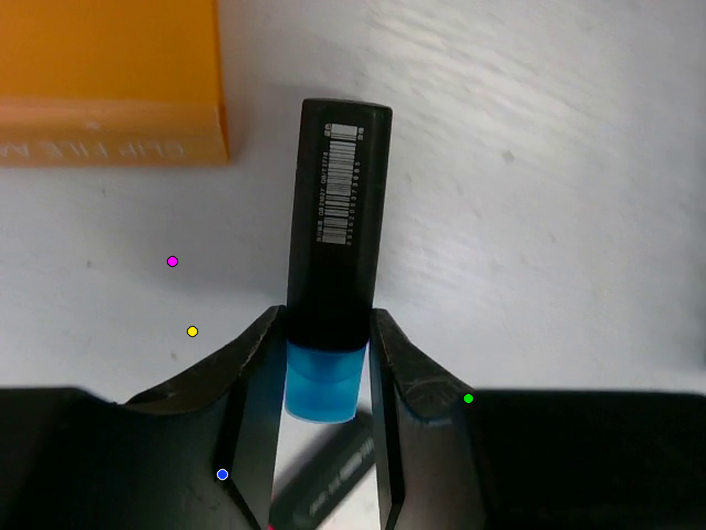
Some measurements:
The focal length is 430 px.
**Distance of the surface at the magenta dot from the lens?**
0.162 m.

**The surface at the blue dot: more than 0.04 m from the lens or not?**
Yes.

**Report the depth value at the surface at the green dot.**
0.038 m.

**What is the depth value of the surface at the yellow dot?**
0.175 m.

